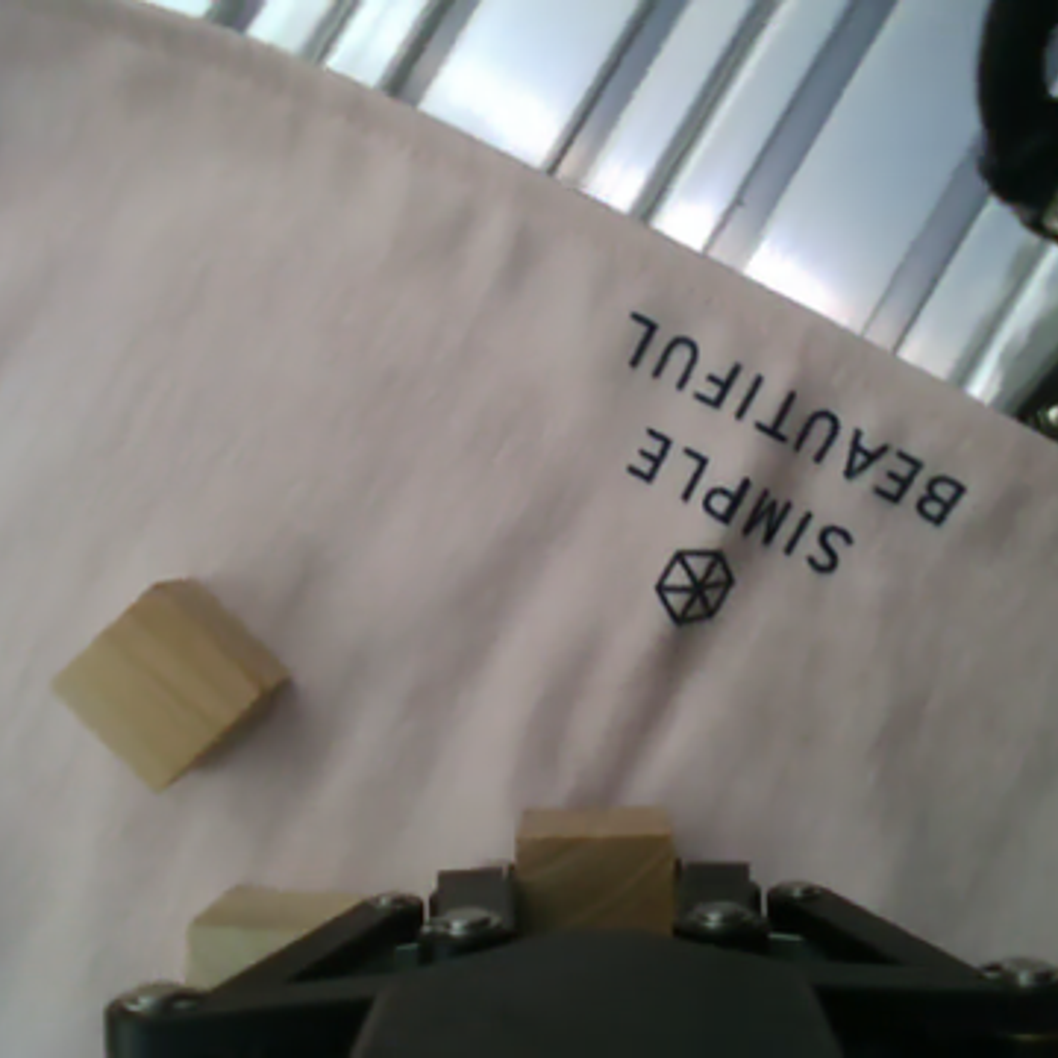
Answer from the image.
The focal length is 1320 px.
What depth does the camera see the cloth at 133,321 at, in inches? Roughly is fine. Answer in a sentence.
The range from the camera to the cloth at 133,321 is 11 in.
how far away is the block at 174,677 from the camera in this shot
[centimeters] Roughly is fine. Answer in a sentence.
The range from the camera to the block at 174,677 is 26 cm.
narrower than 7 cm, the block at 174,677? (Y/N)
Y
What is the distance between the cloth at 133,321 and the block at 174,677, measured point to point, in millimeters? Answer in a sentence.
The Euclidean distance from the cloth at 133,321 to the block at 174,677 measures 81 mm.
